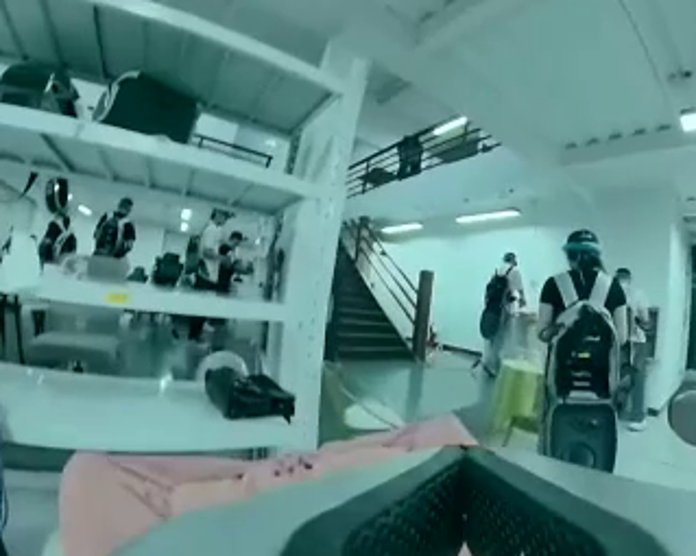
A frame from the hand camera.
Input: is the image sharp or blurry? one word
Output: Blurry
Input: Tell me the distance from the viewpoint to the point at 500,88. Round it.
Output: 217 cm.
Input: i need the depth for the seat near 199,485
Round it.
Output: 39 cm.
Input: In this picture, how far from the camera is the point at 441,262? Round it.
Output: 540 cm.
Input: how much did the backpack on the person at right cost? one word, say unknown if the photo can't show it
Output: Unknown
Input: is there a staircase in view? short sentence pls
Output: Yes, there's a staircase with a railing near the middle.
Input: does the point at 520,413 sit further than 300 cm away from the lens
(yes/no)
Output: No.
